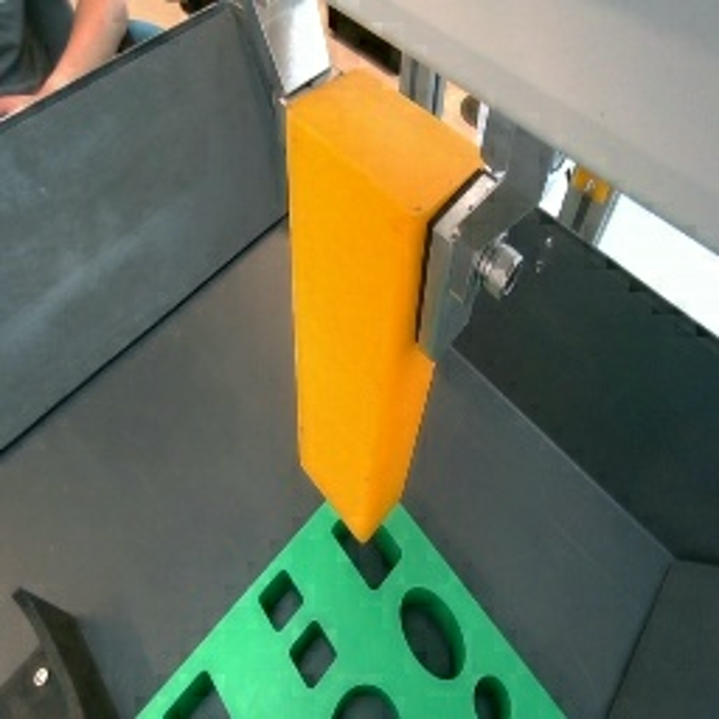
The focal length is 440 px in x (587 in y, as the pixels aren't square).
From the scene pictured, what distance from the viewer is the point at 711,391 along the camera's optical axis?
32.8cm

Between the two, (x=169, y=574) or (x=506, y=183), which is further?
(x=169, y=574)

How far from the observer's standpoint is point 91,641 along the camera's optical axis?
371 mm

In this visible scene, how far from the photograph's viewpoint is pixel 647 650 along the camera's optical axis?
13.92 inches

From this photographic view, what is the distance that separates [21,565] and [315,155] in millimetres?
447

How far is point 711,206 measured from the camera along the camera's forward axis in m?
0.06

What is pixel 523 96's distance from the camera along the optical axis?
74 millimetres

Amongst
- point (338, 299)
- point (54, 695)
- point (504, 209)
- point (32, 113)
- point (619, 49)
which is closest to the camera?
point (619, 49)

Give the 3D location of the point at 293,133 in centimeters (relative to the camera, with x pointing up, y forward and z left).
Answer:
(4.7, 12.2, 1.6)

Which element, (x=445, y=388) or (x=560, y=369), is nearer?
(x=560, y=369)

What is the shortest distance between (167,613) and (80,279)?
0.942 feet

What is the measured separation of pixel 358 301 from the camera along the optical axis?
0.13 m

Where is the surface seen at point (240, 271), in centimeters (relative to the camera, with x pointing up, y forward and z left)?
(8.4, 55.7, 14.2)

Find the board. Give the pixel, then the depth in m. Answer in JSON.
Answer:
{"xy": [338, 641], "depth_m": 0.325}

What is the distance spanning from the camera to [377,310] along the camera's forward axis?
0.419 feet

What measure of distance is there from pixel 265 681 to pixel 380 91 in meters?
0.31

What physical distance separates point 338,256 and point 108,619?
0.38m

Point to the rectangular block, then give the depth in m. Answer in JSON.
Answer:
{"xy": [366, 310], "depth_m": 0.131}

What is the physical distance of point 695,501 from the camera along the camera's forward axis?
0.36 meters
